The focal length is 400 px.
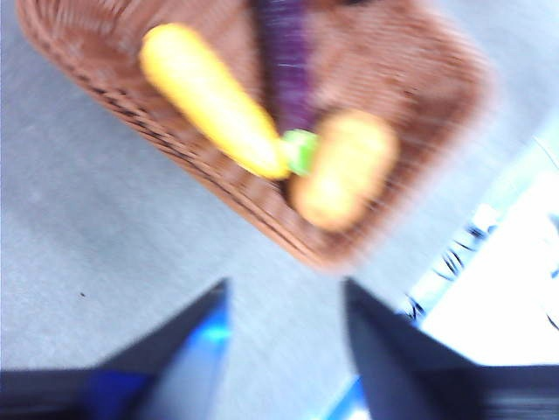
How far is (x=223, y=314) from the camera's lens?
0.10 meters

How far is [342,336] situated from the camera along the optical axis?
90mm

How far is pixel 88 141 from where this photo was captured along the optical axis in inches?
15.79

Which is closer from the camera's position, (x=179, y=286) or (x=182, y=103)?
(x=182, y=103)

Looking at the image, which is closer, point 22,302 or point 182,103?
point 182,103

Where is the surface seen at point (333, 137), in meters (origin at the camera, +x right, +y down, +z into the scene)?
(0.035, -0.055, 0.298)

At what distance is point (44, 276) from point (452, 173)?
444 mm

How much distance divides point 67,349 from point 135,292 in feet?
0.25

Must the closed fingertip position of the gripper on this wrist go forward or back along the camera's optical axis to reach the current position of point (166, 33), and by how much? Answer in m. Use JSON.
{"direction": "forward", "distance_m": 0.157}

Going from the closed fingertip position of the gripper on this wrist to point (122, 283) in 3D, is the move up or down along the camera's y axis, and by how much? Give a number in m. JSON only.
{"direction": "down", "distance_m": 0.044}

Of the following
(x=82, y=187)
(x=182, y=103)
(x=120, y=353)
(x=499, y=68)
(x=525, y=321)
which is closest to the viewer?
(x=120, y=353)

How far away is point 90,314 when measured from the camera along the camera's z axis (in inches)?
14.77

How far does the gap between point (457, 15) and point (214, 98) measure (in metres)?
0.38

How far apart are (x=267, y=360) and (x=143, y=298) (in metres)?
0.14

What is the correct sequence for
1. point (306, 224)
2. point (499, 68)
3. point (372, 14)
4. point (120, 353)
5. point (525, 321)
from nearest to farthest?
point (120, 353) → point (306, 224) → point (372, 14) → point (525, 321) → point (499, 68)

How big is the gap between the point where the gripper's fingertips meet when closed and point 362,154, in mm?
185

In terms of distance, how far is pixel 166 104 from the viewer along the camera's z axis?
0.31 meters

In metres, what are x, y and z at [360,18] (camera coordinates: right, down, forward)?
(0.068, -0.176, 0.367)

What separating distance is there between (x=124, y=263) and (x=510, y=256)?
42.2cm

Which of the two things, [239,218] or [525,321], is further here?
[525,321]

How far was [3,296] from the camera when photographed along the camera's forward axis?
14.40 inches

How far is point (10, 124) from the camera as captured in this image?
0.39 meters

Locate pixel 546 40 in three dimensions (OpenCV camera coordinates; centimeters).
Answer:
(34.5, -22.5, 52.6)

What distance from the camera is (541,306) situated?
1.490 feet

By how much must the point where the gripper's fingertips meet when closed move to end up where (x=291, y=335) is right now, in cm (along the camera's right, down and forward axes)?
(0.5, 10.0, 26.9)

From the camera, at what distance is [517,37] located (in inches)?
20.37

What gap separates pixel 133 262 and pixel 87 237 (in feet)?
0.16
